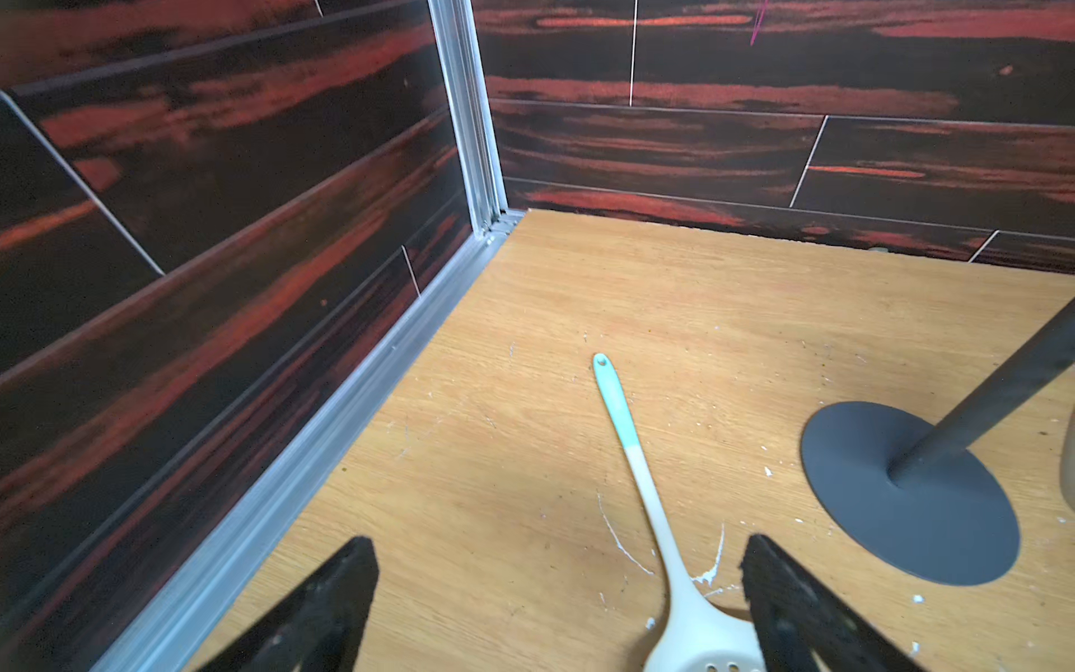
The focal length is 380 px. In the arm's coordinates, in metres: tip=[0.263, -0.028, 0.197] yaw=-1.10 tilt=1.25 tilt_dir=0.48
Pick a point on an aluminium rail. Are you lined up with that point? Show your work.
Aluminium rail: at (326, 429)
Going straight down, the gripper lands at: (557, 665)
Error right in the picture ~ -0.228 m
Error up in the picture ~ 0.176 m
Picture right, in the arm's axes = (cos(yaw), sin(yaw)) = (cos(-1.10), sin(-1.10)) = (0.454, -0.891)
Picture up, in the arm's axes = (-sin(yaw), cos(yaw)) = (0.891, 0.454)
Move = error right * picture right + error up * picture up = -0.228 * (0.454, -0.891) + 0.176 * (0.891, 0.454) = (0.053, 0.283) m
Target = tip + move = (0.263, -0.028) + (0.053, 0.283) = (0.316, 0.255) m
Distance to move = sqrt(0.053**2 + 0.283**2) = 0.288 m
Lined up (within 0.02 m)? 0.288 >= 0.02, so no
